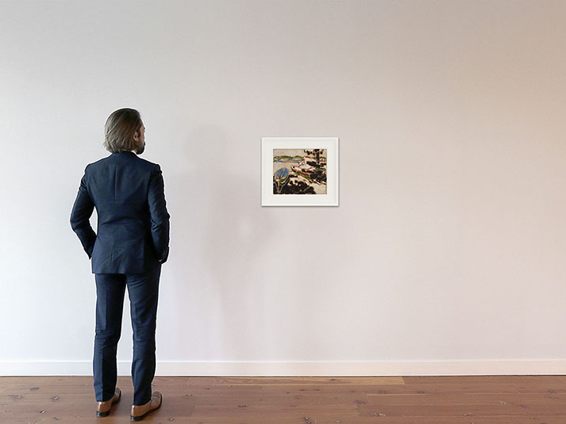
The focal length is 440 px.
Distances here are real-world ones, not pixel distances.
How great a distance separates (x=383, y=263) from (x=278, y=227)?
0.75 m

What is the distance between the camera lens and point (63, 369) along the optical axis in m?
2.91

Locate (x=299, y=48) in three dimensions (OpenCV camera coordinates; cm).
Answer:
(11, -109, 293)

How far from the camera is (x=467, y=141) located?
9.74ft

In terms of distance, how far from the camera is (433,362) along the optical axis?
2.96m

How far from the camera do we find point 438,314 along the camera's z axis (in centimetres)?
298

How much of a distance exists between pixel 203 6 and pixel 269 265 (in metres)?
1.77

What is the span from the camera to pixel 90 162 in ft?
9.52

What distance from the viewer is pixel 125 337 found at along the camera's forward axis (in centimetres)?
294

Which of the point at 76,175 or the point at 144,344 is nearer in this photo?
the point at 144,344

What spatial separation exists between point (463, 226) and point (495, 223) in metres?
0.22

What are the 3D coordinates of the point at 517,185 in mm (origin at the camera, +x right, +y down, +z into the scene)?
(1573, -181, 2983)

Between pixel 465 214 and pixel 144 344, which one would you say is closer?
pixel 144 344

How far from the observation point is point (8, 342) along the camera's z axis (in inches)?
115

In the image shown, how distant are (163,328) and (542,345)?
2555mm

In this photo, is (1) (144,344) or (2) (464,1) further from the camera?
(2) (464,1)

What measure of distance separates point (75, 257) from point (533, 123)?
126 inches

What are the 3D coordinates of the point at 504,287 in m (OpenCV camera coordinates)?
(1.49, 0.51, 2.99)

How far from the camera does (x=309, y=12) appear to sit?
9.59 ft

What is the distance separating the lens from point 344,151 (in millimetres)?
2947

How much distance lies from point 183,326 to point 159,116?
1417mm
